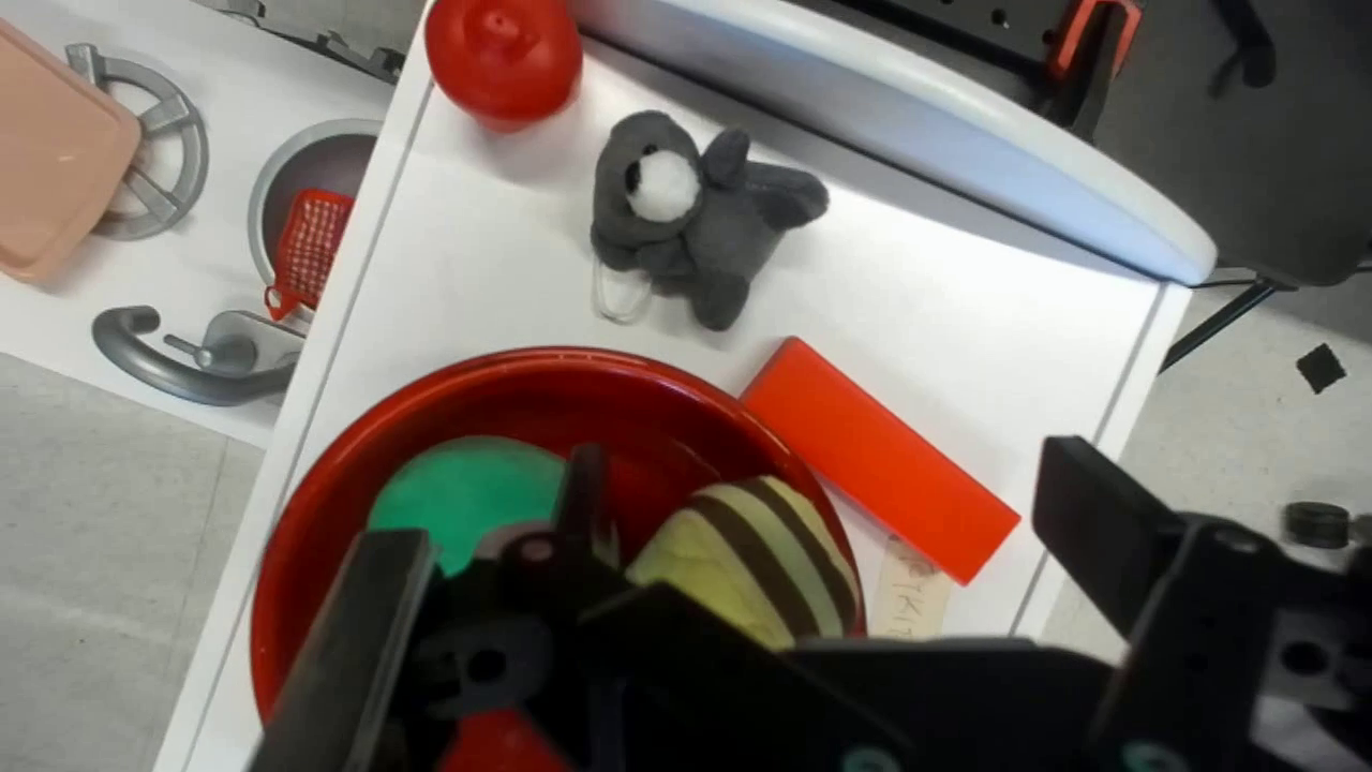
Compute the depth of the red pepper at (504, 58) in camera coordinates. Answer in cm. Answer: 19.6 cm.
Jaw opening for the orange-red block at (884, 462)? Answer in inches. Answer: 1.2 in.
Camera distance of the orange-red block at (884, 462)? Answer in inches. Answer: 9.6 in.
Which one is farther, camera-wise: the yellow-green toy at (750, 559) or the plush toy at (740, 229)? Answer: The plush toy.
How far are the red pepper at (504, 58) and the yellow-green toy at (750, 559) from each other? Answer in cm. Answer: 13.6 cm.
